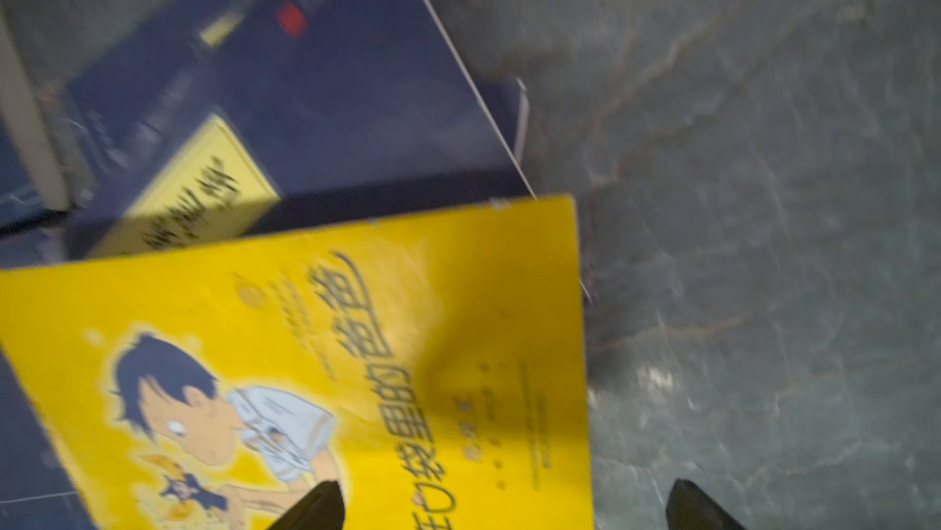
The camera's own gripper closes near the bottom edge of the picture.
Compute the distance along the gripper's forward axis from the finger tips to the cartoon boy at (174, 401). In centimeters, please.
The fingertips would draw even with the cartoon boy at (174, 401) after a forward move of 3.9 cm.
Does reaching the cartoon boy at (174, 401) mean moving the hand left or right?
Relative to the end effector, the cartoon boy at (174, 401) falls on the left.
